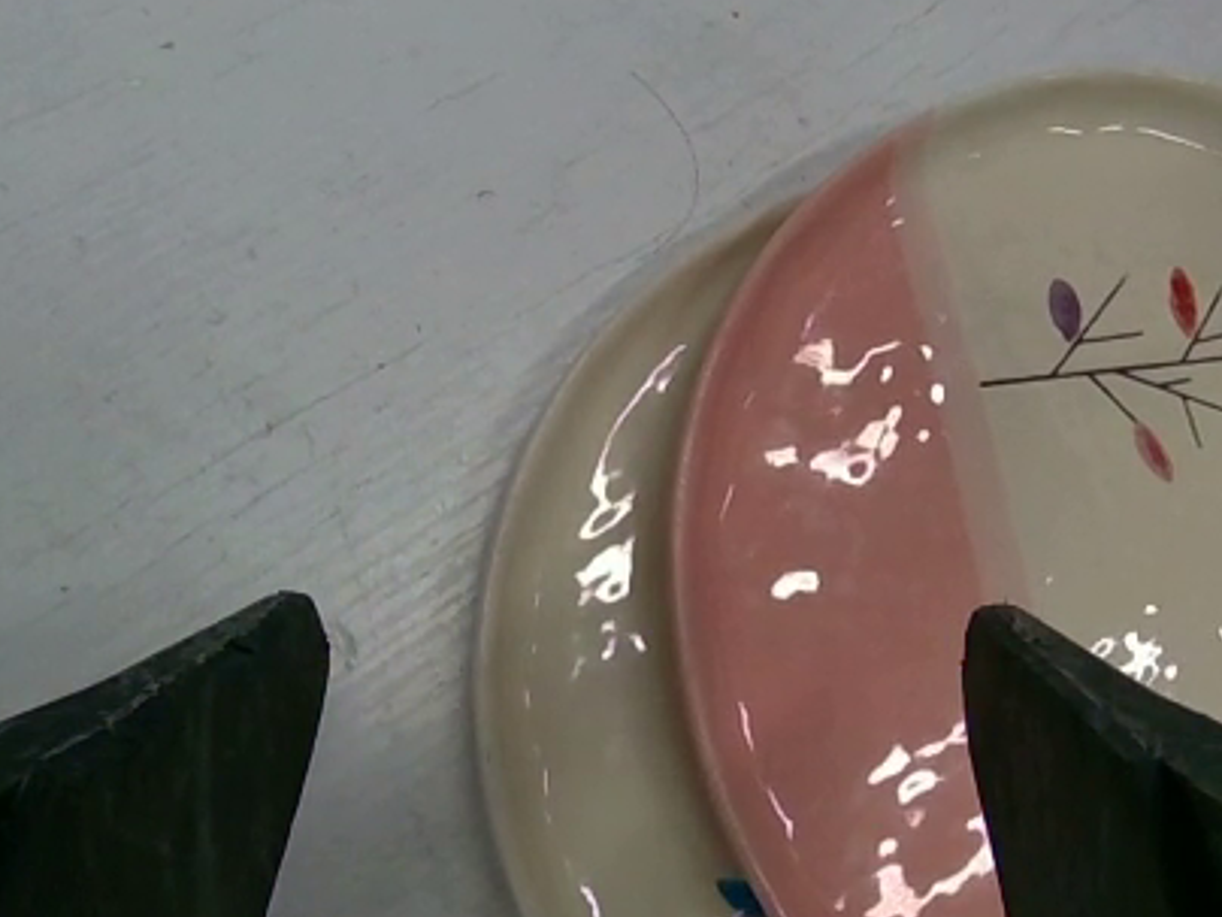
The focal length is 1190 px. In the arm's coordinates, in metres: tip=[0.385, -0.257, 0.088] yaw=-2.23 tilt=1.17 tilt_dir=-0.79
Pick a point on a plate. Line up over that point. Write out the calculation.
Plate: pixel (1114, 355)
Going straight down, the gripper lands at: (546, 685)
Gap right in the picture ≈ 0.111 m
Gap up in the picture ≈ 0.067 m
Picture right, in the arm's axes = (cos(yaw), sin(yaw)) = (cos(-2.23), sin(-2.23)) = (-0.612, -0.790)
Picture up, in the arm's axes = (-sin(yaw), cos(yaw)) = (0.790, -0.612)
Move = gap right · picture right + gap up · picture up = 0.111 · (-0.612, -0.790) + 0.067 · (0.790, -0.612) = (-0.015, -0.129) m
Target = tip + move = (0.385, -0.257) + (-0.015, -0.129) = (0.370, -0.386) m
Distance to move = √((-0.015)² + (-0.129)²) = 0.130 m
Lined up to begin with (within 0.02 m)? 0.130 ≥ 0.02, so no
